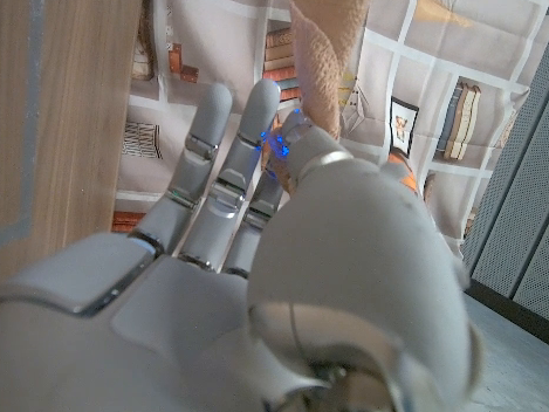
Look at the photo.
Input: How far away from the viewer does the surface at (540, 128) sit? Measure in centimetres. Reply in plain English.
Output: Close to 123.9 cm.
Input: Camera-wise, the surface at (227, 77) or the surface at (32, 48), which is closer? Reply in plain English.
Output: The surface at (32, 48) is the nearer one.
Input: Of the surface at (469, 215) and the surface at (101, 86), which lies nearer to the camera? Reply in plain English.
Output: The surface at (101, 86), I think.
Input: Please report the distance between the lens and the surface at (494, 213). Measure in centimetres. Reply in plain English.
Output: I'd estimate 133.7 cm.
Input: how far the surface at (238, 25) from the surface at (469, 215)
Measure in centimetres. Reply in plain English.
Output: It's about 71.2 cm.
